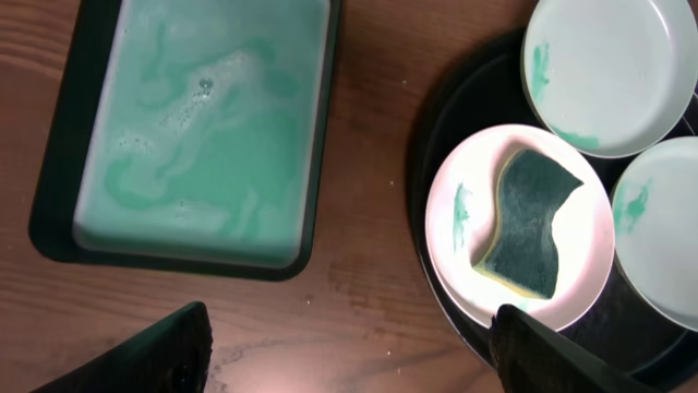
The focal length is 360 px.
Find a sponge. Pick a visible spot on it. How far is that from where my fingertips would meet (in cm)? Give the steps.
Where the fingertips would meet: pixel (348, 322), depth: about 9.5 cm
Sponge: pixel (537, 185), depth: about 29.9 cm
Ahead = object depth - fingertip depth = 29.9 - 9.5 = 20.4 cm
Right of the fingertips: about 15.8 cm
Down from the fingertips: about -4.4 cm
Straight-line distance = sqrt(ahead^2 + right^2 + down^2) = sqrt(20.4^2 + 15.8^2 + (-4.4)^2) = 26.2 cm
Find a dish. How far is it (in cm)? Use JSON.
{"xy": [582, 223], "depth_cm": 33.1}
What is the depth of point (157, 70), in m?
0.289
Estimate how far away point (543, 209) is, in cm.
29.6
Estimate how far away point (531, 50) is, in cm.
32.5
